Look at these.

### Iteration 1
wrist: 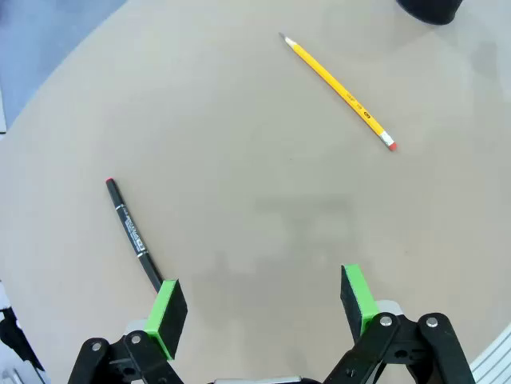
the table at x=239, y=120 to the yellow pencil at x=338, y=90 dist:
9.6 cm

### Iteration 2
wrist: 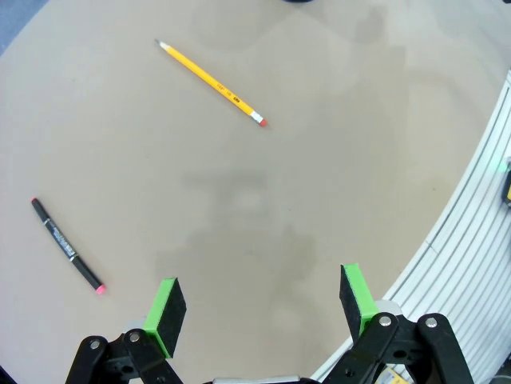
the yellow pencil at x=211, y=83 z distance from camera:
28.7 cm
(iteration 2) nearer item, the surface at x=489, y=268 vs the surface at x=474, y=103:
The surface at x=474, y=103
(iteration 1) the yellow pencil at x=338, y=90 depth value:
24.9 cm
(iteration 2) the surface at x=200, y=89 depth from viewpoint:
29.0 cm
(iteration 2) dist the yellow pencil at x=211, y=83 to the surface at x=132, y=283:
22.8 cm
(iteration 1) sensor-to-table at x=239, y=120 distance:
26.6 cm
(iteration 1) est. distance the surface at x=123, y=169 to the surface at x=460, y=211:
33.7 cm
